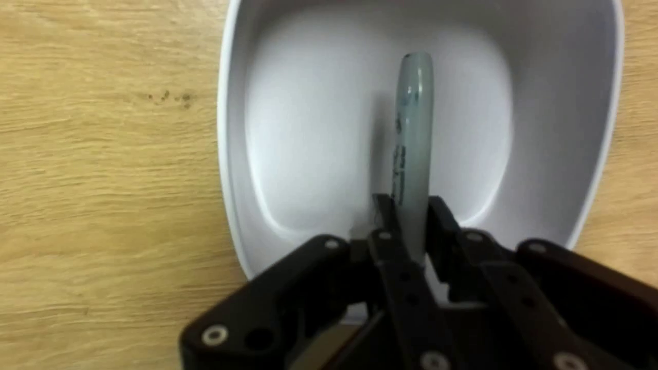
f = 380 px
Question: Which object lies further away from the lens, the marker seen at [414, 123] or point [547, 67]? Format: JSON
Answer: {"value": "point [547, 67]"}

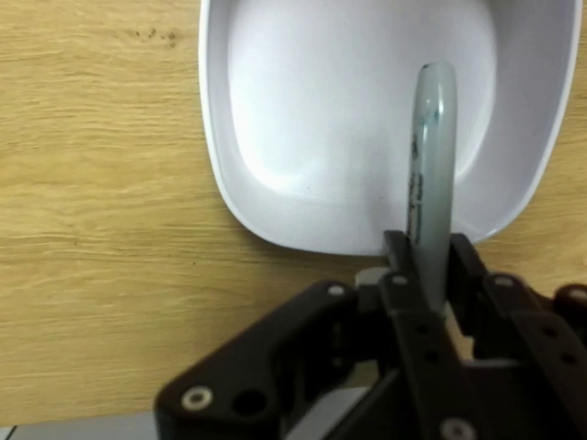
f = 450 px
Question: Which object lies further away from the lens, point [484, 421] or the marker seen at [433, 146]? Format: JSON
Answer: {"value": "marker seen at [433, 146]"}

